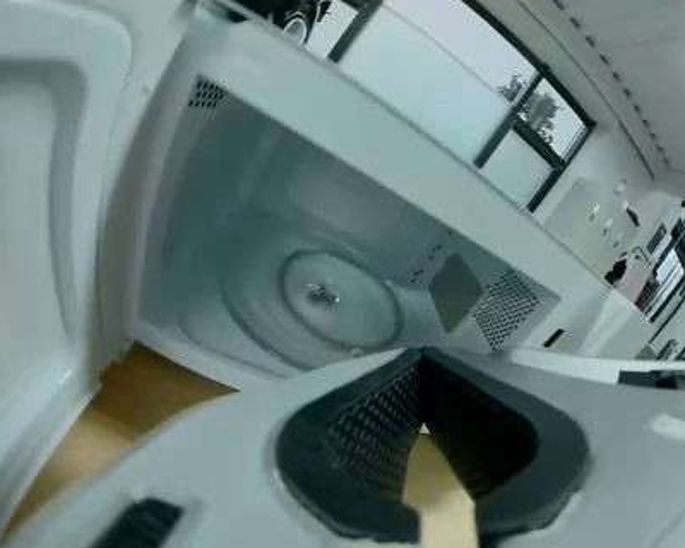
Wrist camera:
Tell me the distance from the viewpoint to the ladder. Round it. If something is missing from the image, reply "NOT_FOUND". NOT_FOUND
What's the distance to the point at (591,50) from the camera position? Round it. about 103 centimeters
